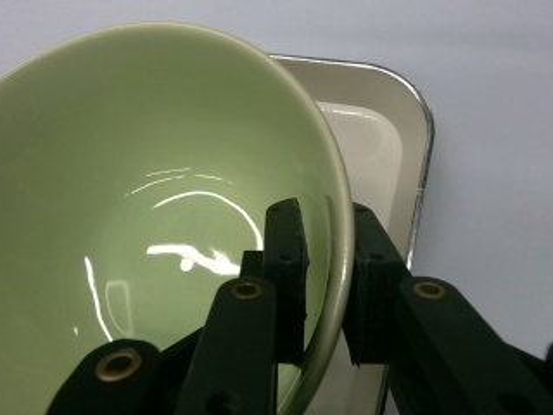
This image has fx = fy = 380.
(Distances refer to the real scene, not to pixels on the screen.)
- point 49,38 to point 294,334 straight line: 229 mm
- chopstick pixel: Not in frame
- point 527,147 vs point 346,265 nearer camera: Point 346,265
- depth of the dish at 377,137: 150 mm
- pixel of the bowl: 118,199
